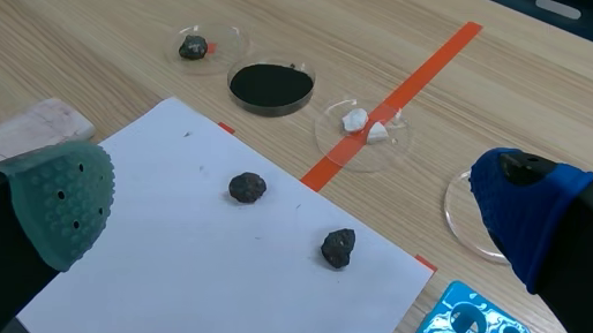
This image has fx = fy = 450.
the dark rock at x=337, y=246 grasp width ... 0.02 meters.
